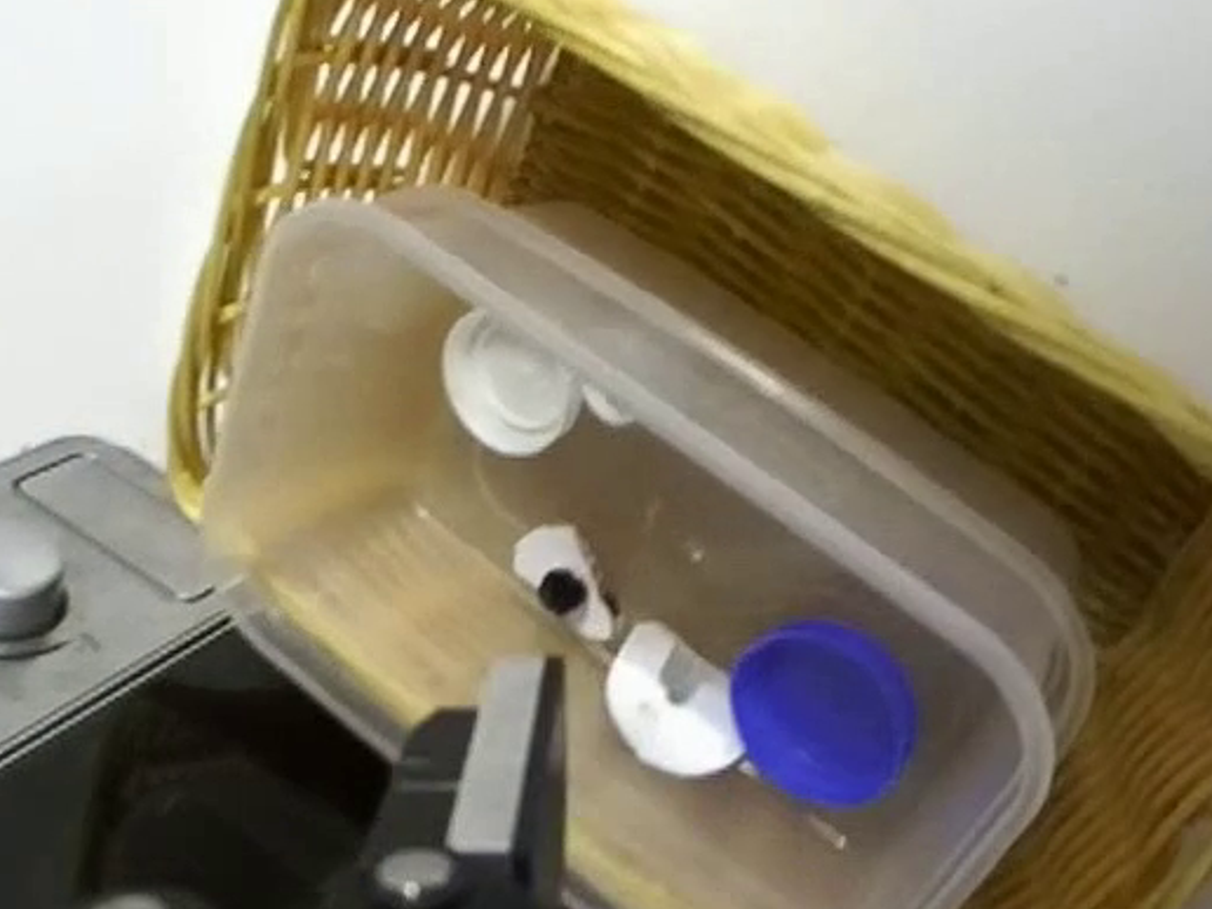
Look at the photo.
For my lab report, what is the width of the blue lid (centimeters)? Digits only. 4.0
